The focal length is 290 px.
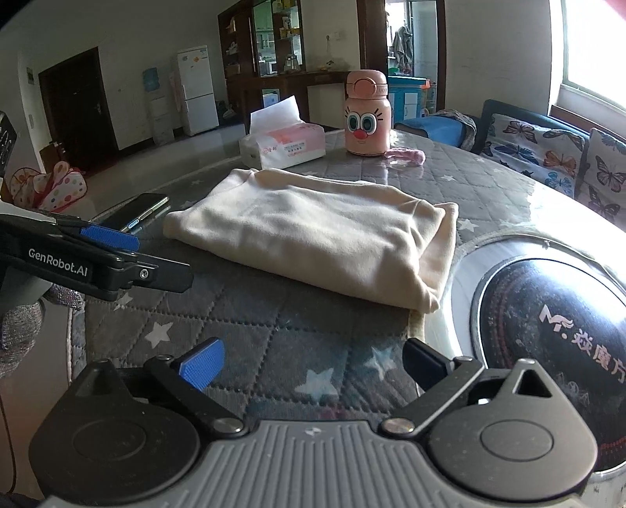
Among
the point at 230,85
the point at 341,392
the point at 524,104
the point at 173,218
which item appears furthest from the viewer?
the point at 230,85

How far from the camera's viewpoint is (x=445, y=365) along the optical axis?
9.6 centimetres

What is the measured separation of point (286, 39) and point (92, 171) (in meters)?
3.491

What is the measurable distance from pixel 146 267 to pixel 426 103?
13.348 ft

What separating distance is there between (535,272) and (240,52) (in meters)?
4.901

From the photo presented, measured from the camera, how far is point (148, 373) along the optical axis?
0.254 feet

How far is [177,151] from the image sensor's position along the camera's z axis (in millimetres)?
3405

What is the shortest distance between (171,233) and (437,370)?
28.8 centimetres

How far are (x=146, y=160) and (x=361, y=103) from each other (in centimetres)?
401.0

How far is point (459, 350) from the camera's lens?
6.95 inches

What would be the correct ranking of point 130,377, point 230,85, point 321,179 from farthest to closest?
1. point 230,85
2. point 321,179
3. point 130,377

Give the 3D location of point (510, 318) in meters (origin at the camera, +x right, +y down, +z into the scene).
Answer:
(0.160, 0.039, 0.194)

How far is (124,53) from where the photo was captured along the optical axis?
2.766m

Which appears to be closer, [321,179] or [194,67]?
[321,179]

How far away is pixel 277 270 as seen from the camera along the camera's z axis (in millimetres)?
239

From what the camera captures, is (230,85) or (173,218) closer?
(173,218)

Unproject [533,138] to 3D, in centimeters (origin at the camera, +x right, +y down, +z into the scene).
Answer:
(121.8, -72.9, 113.8)

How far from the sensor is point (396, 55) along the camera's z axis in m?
2.960

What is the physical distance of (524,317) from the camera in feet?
0.632

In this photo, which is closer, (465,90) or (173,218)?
(173,218)

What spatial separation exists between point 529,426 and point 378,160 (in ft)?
1.552

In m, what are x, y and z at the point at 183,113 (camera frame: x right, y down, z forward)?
(-1.955, -2.368, 3.644)

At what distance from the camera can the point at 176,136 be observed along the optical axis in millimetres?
3920
